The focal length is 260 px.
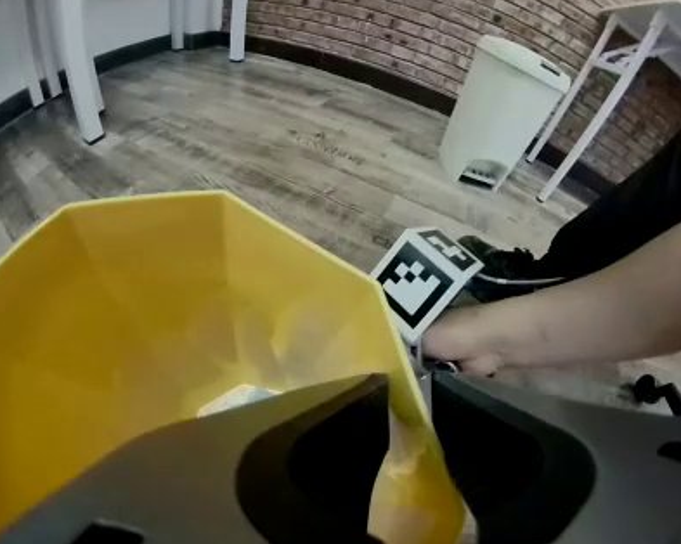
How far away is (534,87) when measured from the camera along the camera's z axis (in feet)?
1.32

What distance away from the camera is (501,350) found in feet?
0.60

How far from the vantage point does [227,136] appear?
2.199ft

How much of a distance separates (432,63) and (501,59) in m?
0.68

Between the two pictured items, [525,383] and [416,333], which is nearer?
[416,333]

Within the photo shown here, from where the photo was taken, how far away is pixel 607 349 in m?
0.13

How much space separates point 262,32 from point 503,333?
5.708 ft

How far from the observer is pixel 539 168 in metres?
0.91

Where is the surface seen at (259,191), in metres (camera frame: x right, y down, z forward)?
(-0.180, -0.170, 0.556)

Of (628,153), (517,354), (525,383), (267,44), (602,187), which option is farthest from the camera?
(267,44)

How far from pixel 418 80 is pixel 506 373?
1245 millimetres

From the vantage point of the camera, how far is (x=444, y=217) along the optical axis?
58.8 cm

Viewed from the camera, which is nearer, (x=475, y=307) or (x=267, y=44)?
(x=475, y=307)

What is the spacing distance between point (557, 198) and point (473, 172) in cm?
47.2

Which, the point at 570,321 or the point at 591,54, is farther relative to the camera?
the point at 591,54

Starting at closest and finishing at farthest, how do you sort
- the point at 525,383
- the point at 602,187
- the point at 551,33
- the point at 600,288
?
1. the point at 600,288
2. the point at 525,383
3. the point at 551,33
4. the point at 602,187

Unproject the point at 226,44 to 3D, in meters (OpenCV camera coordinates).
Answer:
(-0.775, -1.330, 1.252)

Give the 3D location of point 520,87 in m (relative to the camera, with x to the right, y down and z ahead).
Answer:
(0.394, -0.431, 0.418)

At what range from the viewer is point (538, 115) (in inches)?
18.05

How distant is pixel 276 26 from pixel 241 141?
1012 millimetres

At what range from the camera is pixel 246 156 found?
622 millimetres

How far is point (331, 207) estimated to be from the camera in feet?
1.82

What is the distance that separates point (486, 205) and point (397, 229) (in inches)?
12.86
